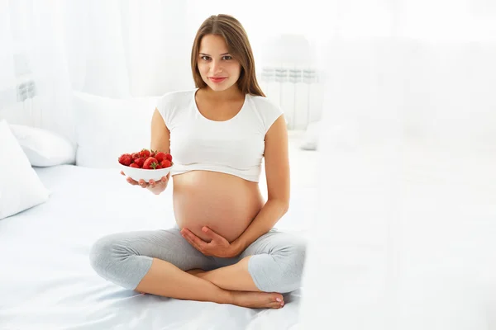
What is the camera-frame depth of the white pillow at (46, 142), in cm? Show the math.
Edges: (9, 124), (74, 163)
Actual size across the line of sight: about 29.8 cm
Size in the image = sqrt((74 - 9)^2 + (163 - 124)^2) = 76 px
Focal length: about 570 px
Depth = focal length * actual size / size in the image = 570 * 29.8 / 76 = 223.5 cm
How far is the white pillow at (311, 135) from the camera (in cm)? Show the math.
Edges: (315, 121), (308, 150)
Actual size across the line of sight: about 12.9 cm
Size in the image = sqrt((315 - 308)^2 + (150 - 121)^2) = 30 px
Depth = focal length * actual size / size in the image = 570 * 12.9 / 30 = 245.1 cm
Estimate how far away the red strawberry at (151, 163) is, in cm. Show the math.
Edges: (143, 164), (158, 164)
Actual size across the line of sight: about 3.5 cm
Size in the image = 158 - 143 = 15 px
Depth = focal length * actual size / size in the image = 570 * 3.5 / 15 = 133.0 cm
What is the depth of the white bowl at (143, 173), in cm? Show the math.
Edges: (121, 168), (171, 169)
Actual size across the line of sight: about 11.3 cm
Size in the image = sqrt((171 - 121)^2 + (169 - 168)^2) = 50 px
Depth = focal length * actual size / size in the image = 570 * 11.3 / 50 = 128.8 cm
